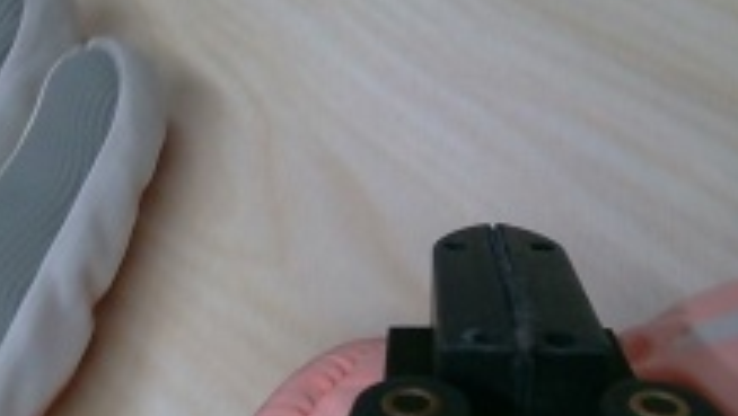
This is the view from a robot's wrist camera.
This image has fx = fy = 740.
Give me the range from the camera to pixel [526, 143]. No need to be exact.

6 inches.

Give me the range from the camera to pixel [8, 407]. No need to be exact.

5 inches.

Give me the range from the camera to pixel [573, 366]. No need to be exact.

3 inches.

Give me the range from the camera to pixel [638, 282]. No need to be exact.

6 inches.

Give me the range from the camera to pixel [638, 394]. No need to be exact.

3 inches.

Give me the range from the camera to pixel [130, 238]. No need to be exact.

6 inches.

